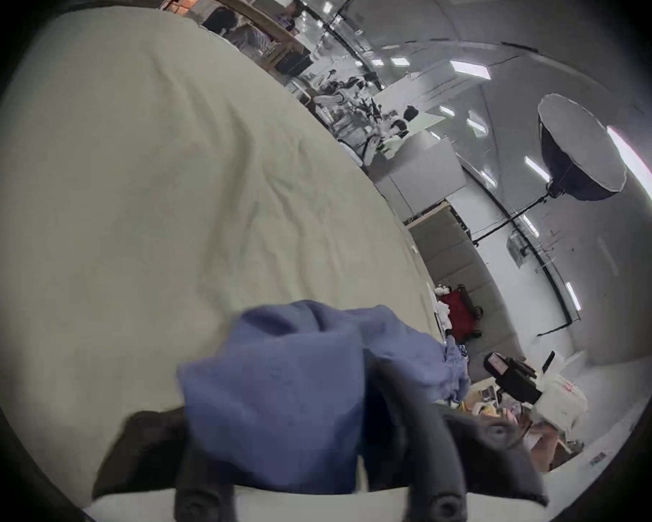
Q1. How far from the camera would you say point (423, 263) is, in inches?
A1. It's 44.6 inches away.

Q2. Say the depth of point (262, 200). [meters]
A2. Close to 0.176 meters.

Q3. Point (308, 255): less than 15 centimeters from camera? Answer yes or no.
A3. No.

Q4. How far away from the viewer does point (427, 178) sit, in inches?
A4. 119.0 inches from the camera.

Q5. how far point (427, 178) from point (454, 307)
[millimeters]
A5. It's about 2874 millimeters.

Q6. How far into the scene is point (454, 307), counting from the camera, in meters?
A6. About 0.897 meters.

